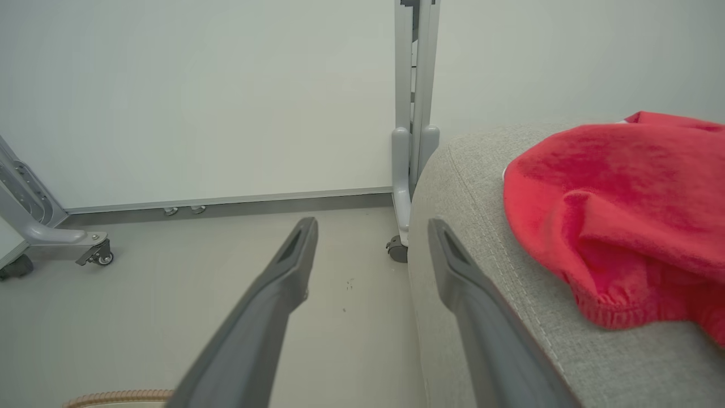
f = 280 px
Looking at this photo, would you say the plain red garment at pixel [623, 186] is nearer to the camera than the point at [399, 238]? Yes
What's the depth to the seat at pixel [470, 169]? 11.4 in
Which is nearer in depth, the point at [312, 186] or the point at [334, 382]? The point at [334, 382]
